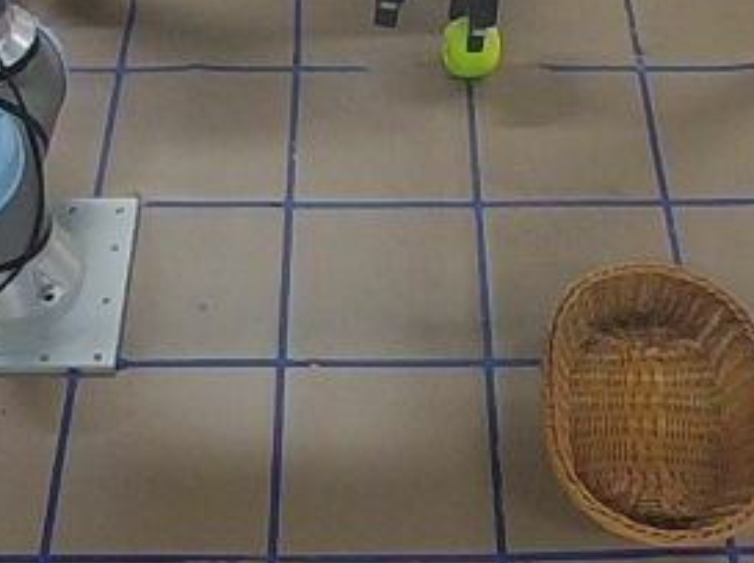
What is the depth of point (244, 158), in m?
1.35
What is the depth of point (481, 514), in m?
1.09
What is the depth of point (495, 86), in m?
1.40
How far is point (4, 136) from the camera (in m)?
1.03
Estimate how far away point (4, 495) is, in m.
1.10
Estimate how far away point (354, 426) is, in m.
1.14
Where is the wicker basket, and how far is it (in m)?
(661, 396), 1.136 m
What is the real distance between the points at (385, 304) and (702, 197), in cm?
43.8
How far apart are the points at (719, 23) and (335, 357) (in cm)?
78.2
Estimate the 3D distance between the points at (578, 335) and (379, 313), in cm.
23.6
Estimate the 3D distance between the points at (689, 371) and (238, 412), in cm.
51.2
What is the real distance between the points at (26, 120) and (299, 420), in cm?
43.5
